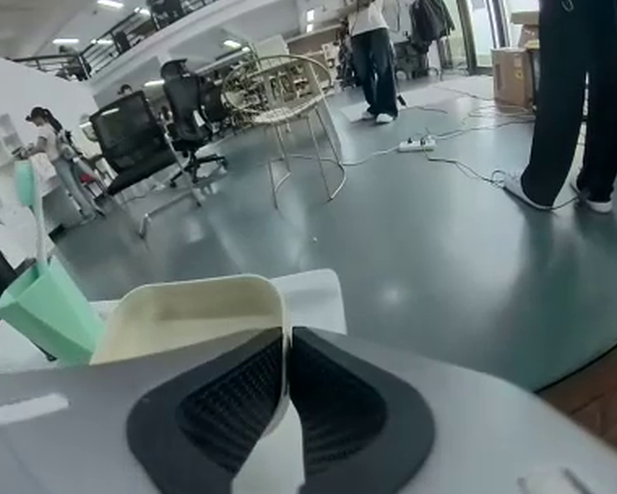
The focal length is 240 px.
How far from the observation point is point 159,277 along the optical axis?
1110mm

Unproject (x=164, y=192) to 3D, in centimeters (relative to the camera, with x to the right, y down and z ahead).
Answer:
(-151.4, -54.0, 228.2)

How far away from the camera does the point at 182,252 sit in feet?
4.076

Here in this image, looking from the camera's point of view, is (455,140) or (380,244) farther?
(455,140)

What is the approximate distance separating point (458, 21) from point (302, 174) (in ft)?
12.457

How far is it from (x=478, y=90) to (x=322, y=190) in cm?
242.5

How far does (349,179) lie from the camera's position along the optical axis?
134.2cm

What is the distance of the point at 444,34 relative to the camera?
8.582ft

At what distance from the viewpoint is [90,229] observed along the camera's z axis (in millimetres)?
2099

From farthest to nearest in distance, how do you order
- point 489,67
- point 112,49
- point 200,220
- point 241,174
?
point 112,49 > point 489,67 > point 241,174 > point 200,220

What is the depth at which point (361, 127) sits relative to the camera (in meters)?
2.047

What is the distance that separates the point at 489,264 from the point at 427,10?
3.923 metres

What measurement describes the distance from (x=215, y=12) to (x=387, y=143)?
16.050 ft

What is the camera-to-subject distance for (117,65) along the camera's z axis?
374.1 cm

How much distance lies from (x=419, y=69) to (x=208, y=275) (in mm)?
4920

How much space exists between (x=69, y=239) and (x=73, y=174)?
821 mm

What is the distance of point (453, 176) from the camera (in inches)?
42.55

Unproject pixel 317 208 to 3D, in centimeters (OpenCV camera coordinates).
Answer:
(4.5, -18.8, 120.0)

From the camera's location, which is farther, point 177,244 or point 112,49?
point 112,49

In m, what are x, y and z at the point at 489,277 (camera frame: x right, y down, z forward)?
(0.536, 0.104, 0.655)

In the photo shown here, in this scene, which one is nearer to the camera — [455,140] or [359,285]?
[359,285]

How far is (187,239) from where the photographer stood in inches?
52.53

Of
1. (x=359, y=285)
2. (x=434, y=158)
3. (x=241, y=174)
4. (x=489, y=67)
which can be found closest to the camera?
(x=359, y=285)
